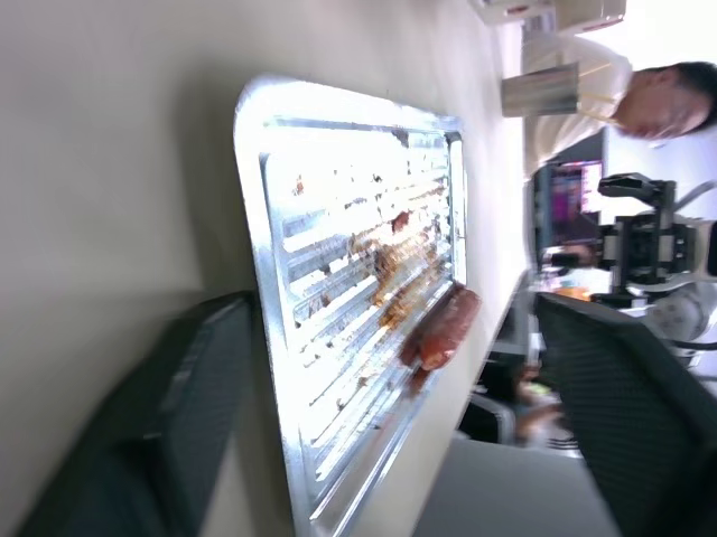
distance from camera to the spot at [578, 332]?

8 centimeters.

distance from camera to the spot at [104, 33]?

7 centimeters.

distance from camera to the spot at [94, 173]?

7 centimeters.

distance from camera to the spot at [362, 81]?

16 centimeters.

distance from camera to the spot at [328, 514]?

13 centimeters.

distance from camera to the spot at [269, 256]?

10 centimeters.

